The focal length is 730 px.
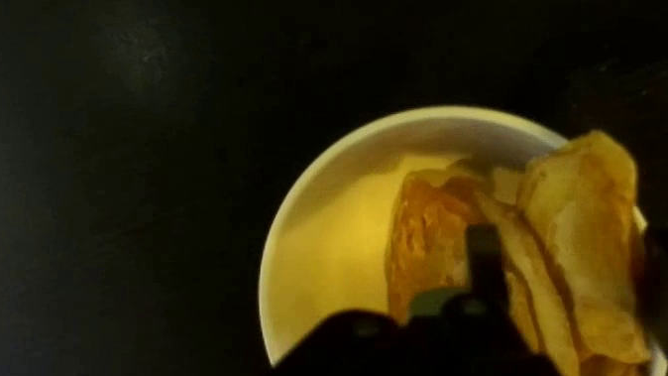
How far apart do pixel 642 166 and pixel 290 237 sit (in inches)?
4.64

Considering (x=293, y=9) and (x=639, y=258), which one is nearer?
(x=639, y=258)

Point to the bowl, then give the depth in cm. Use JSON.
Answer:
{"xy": [319, 253], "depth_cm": 23.1}

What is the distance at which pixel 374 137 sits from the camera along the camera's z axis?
190 millimetres

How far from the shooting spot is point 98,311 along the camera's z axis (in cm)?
32.2

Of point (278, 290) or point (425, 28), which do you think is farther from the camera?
point (425, 28)

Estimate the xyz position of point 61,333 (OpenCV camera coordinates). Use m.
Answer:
(-0.114, 0.062, 0.331)

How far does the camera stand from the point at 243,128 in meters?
0.282

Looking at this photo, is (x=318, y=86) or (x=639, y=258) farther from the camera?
(x=318, y=86)

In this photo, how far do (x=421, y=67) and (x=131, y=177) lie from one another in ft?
0.416

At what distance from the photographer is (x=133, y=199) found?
306 mm

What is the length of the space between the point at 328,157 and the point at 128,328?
16.4 cm

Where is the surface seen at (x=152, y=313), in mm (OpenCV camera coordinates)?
(-73, 52, 313)

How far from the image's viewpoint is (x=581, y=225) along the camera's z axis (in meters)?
0.157

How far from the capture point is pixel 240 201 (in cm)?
28.8

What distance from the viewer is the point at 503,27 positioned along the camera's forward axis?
0.239 meters

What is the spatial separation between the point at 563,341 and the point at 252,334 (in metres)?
0.166

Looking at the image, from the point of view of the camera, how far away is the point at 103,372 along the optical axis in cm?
32.8
